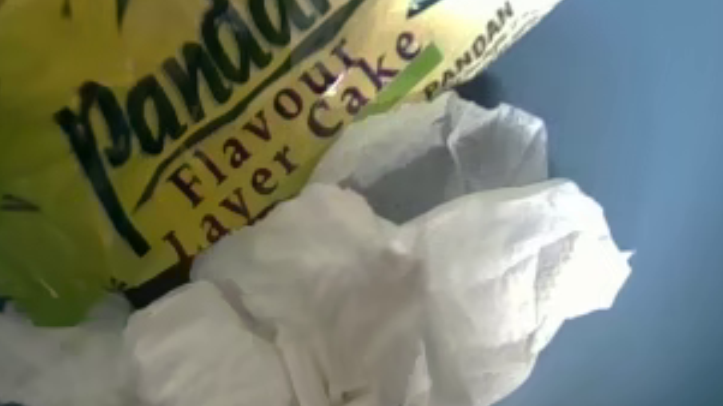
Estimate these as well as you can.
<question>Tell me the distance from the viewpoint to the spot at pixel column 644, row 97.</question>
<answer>The camera is 113 mm from the spot at pixel column 644, row 97.</answer>
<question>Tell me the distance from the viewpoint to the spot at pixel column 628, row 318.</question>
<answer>The camera is 115 mm from the spot at pixel column 628, row 318.</answer>
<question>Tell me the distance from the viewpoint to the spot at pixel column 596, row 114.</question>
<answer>The camera is 113 mm from the spot at pixel column 596, row 114.</answer>
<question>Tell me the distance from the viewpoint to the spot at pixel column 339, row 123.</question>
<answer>The camera is 96 mm from the spot at pixel column 339, row 123.</answer>
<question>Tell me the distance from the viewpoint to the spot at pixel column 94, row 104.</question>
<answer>The camera is 89 mm from the spot at pixel column 94, row 104.</answer>
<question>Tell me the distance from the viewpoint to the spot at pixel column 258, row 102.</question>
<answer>The camera is 93 mm from the spot at pixel column 258, row 102.</answer>
